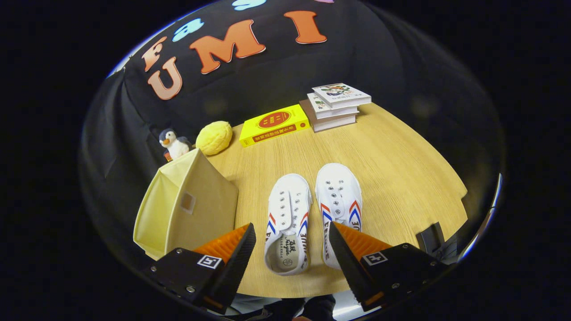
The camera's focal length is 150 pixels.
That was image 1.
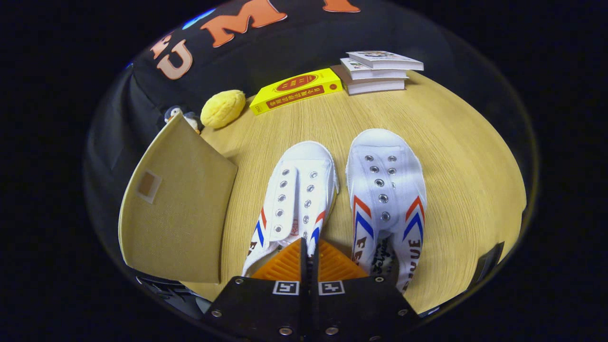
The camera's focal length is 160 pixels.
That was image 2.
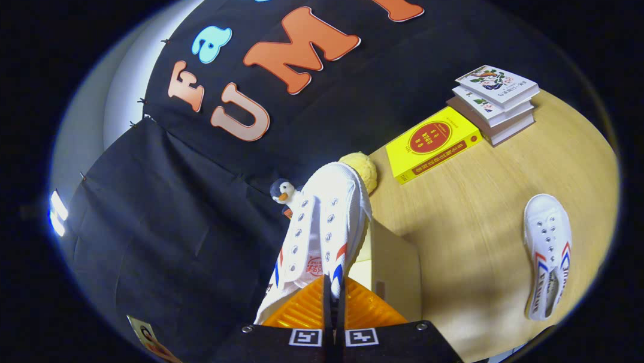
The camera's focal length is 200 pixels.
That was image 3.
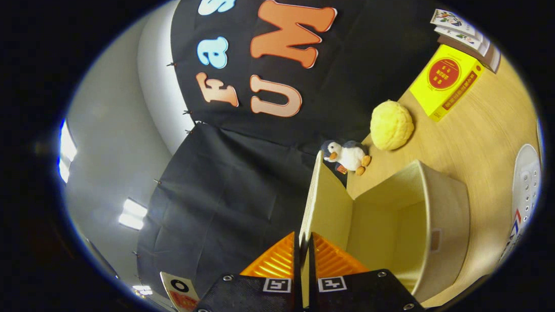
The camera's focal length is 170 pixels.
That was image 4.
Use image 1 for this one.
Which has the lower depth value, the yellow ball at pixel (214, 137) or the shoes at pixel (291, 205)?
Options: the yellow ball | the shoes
the shoes
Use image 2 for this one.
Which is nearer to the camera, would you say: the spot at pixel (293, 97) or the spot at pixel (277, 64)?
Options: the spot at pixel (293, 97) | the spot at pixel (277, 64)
the spot at pixel (293, 97)
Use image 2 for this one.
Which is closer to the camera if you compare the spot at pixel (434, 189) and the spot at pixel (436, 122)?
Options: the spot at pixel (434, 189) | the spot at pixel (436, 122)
the spot at pixel (434, 189)
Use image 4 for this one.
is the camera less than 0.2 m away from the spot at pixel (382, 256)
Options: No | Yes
No
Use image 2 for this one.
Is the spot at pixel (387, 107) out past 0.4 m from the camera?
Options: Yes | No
No
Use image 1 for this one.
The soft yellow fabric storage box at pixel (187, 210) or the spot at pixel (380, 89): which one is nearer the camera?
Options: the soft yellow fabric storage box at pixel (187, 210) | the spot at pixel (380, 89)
the soft yellow fabric storage box at pixel (187, 210)
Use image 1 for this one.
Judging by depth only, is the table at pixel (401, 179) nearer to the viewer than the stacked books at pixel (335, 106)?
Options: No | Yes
Yes
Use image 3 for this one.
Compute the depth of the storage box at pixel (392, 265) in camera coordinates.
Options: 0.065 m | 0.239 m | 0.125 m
0.239 m
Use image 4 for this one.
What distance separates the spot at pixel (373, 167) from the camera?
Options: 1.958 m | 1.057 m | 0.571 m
0.571 m
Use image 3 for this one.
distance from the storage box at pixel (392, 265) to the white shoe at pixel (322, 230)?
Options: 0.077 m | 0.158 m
0.158 m
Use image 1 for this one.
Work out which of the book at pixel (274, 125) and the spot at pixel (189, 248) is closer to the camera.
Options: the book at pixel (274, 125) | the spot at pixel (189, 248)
the spot at pixel (189, 248)
